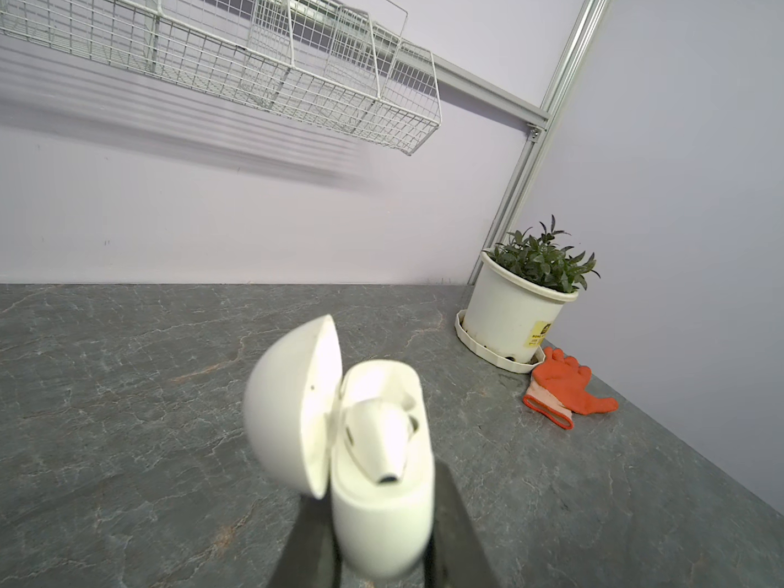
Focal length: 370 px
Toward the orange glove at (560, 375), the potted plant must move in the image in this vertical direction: down.
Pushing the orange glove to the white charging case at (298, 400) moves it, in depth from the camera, closer
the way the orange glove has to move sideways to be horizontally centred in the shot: left.
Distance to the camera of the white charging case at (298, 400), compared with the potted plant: closer.
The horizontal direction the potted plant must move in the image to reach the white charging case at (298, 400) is left.
